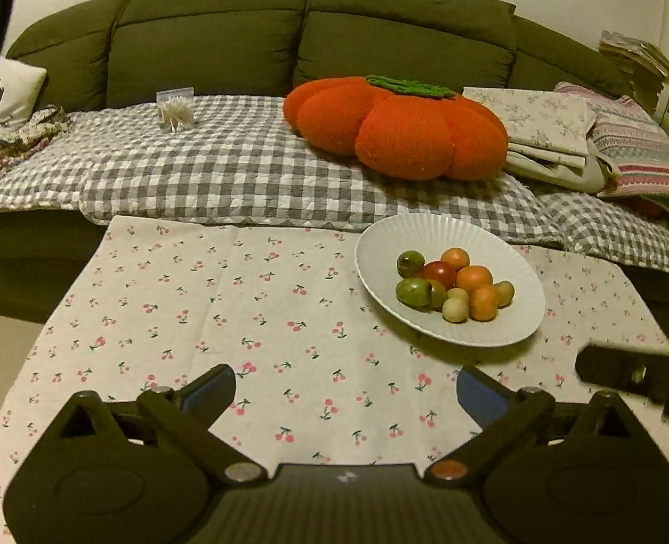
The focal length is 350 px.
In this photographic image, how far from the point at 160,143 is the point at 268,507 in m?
0.558

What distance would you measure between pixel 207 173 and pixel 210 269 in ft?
0.473

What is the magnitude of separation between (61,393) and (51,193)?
36.2cm

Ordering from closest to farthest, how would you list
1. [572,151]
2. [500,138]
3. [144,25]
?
[500,138] → [572,151] → [144,25]

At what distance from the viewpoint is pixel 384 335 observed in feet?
1.038

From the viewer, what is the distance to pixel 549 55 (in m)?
0.759

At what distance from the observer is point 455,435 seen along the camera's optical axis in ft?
0.805

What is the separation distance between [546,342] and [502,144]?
0.290m

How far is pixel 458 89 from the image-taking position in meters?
0.798

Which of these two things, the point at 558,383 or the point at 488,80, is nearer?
the point at 558,383

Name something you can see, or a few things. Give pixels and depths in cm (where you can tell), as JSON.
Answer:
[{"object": "dark green sofa", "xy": [208, 31], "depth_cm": 73.4}, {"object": "table", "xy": [185, 309], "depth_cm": 32.3}, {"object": "grey checked blanket", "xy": [208, 172], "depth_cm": 43.3}, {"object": "orange pumpkin-shaped cushion", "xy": [398, 125], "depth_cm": 41.0}, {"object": "striped pillow", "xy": [638, 153]}]

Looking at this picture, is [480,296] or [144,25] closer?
[480,296]

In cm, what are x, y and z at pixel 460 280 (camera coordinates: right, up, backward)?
(13.3, -0.8, -35.5)

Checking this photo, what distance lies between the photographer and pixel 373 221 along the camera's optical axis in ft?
1.452

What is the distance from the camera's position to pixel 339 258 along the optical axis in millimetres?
398

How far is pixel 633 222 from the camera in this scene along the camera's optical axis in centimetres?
52.3

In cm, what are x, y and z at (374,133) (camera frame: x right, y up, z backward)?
(4.8, 17.2, -41.1)

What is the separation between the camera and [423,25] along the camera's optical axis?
0.748 m
